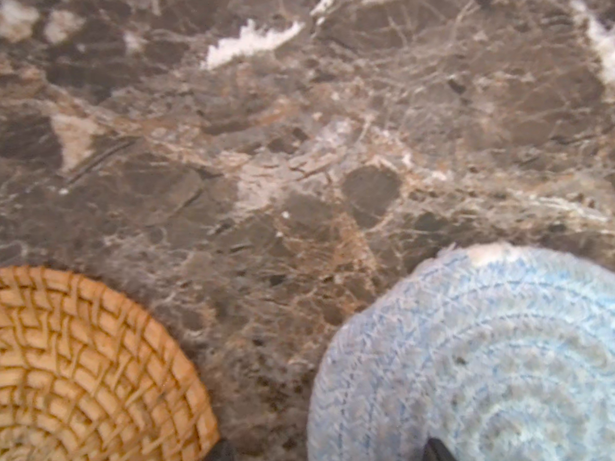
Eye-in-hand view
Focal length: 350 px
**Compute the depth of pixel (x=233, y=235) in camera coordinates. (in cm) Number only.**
10.1

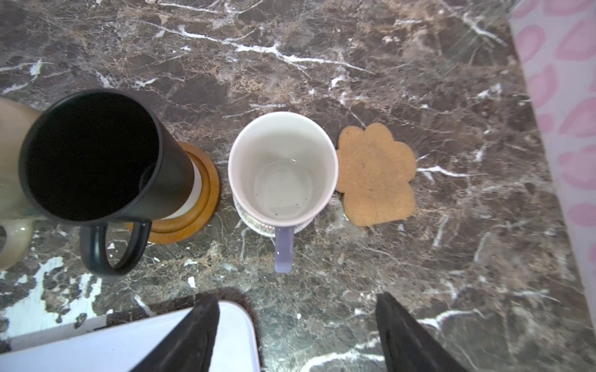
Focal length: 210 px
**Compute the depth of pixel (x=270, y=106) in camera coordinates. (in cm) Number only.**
27.7

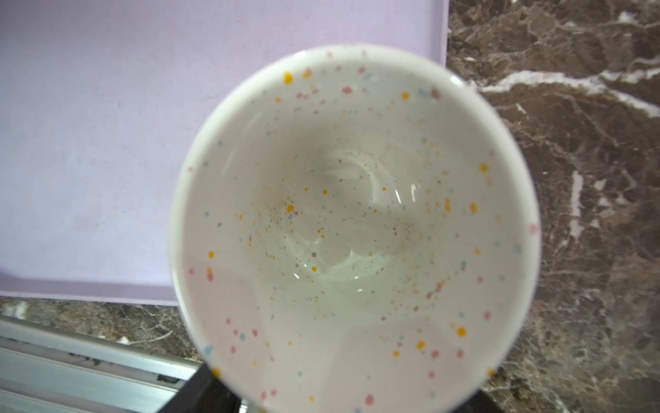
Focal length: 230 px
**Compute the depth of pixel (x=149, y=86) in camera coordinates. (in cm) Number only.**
15.1

